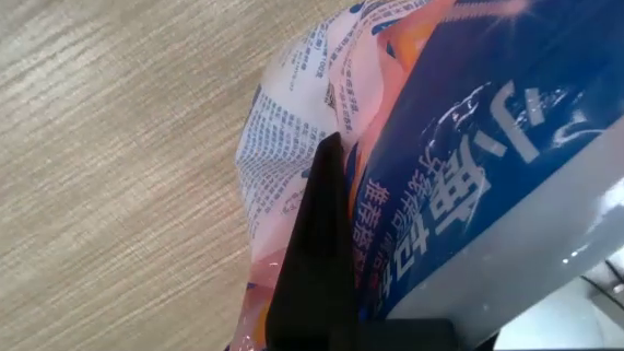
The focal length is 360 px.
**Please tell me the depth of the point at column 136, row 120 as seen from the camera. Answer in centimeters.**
Its depth is about 18.0 centimeters.

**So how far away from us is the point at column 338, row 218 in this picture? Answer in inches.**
About 3.4 inches.

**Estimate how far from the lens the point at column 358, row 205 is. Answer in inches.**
Depth: 3.3 inches.

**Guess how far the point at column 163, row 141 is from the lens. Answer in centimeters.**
18.5 centimeters from the camera.

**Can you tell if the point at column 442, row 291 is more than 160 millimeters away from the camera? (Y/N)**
N

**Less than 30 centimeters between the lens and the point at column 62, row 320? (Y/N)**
Y

